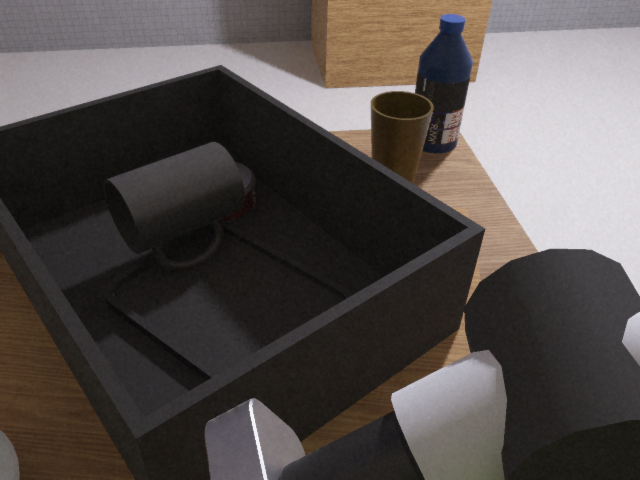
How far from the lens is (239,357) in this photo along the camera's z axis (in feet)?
1.644

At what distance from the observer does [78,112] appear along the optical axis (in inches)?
23.84

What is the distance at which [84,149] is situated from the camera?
631 millimetres

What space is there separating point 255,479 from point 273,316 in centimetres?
30.2

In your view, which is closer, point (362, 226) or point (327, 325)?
point (327, 325)

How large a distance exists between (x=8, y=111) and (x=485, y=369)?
256.7cm

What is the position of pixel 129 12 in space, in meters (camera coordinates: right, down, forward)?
(-0.915, -1.093, 2.775)

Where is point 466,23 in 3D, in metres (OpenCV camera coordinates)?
(0.626, -0.925, 2.467)

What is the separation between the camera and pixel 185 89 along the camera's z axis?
673 millimetres

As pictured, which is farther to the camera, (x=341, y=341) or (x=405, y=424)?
(x=341, y=341)

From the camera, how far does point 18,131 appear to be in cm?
57.6

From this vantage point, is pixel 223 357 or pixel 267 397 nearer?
pixel 267 397

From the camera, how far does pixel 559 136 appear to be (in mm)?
2284

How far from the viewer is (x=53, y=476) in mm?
422

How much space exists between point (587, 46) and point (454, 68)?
274.6 cm

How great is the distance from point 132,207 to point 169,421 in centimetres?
24.1

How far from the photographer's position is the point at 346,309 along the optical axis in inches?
15.42

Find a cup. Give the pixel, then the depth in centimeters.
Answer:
(399, 134), 63.6 centimeters
